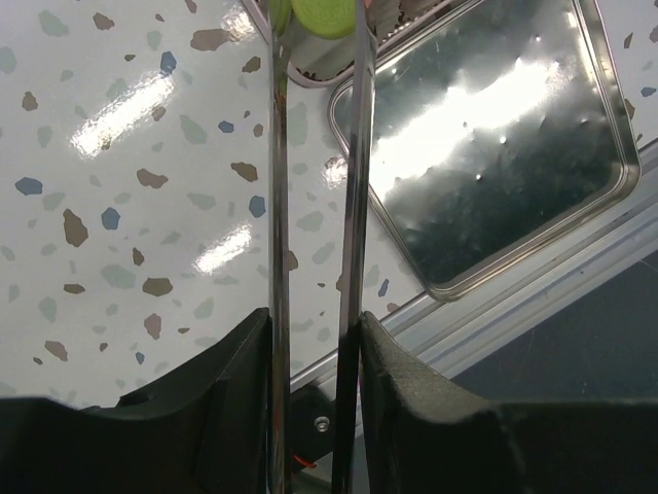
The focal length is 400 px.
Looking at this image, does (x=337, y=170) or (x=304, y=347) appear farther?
(x=304, y=347)

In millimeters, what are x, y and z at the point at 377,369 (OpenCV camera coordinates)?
(9, 26, 88)

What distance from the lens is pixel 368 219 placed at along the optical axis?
29.8 centimetres

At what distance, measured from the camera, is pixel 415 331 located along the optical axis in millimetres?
338

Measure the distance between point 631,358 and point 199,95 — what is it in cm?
44.5

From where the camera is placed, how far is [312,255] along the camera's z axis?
30.4 cm

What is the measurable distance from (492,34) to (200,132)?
20.3 centimetres

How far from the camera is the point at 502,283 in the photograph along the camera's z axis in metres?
0.331

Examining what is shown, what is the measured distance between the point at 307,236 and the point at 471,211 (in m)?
0.125

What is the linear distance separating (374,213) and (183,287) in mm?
152

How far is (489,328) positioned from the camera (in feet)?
1.137

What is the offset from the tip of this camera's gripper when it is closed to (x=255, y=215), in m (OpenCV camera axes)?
(-0.049, -0.049, 0.138)

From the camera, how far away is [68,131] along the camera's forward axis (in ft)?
0.820

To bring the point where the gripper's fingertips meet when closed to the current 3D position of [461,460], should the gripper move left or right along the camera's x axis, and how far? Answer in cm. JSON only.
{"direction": "right", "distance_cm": 2.1}

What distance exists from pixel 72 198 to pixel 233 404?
0.247 m

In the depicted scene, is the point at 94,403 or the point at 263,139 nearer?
the point at 263,139

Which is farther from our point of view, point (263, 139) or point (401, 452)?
point (263, 139)

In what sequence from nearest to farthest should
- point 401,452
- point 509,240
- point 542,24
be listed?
1. point 401,452
2. point 542,24
3. point 509,240

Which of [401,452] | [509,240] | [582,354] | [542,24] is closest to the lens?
[401,452]

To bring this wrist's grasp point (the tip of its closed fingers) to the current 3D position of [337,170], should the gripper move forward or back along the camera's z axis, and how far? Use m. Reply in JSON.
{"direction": "forward", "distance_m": 0.135}

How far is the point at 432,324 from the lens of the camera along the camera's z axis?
337 millimetres

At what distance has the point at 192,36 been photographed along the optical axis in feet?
0.791

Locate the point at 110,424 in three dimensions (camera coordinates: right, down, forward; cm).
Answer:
(-2.4, 1.8, 4.2)

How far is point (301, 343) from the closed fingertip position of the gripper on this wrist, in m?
0.191

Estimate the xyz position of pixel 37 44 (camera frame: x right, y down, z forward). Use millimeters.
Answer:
(-174, -120, 231)

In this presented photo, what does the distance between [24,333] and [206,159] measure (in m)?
0.192

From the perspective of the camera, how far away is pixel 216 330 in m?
0.316
